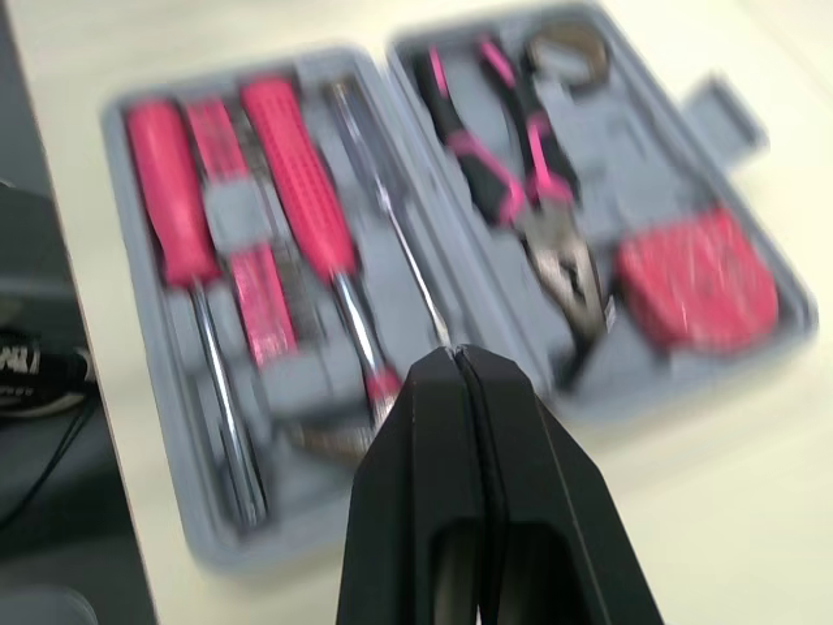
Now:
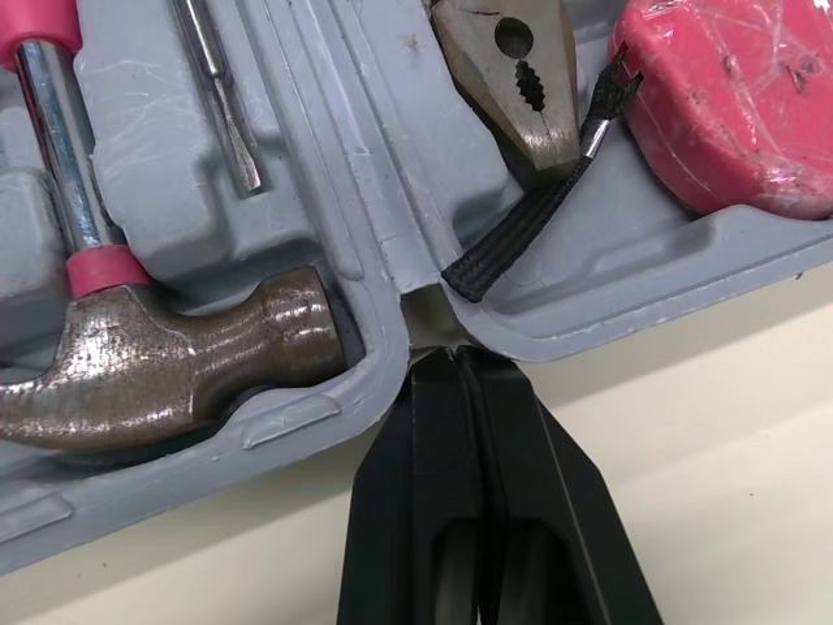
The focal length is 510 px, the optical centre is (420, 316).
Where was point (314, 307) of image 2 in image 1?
hidden
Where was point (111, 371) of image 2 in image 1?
hidden
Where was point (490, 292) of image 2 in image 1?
[566, 393]
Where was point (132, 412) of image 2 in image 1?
hidden
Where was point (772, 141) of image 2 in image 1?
[694, 319]
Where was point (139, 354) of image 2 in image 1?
hidden
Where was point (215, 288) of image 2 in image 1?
hidden
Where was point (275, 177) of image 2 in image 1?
[461, 338]
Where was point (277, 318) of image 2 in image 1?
hidden
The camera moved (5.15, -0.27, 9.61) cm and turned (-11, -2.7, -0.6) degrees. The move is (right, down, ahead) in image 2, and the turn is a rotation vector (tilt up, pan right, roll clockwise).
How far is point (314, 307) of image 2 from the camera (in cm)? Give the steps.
Match in image 1: hidden, so can't triangulate
Depth by eye: about 8.4 cm
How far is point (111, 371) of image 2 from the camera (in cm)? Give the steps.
Match in image 1: hidden, so can't triangulate
Depth by eye: about 8.1 cm
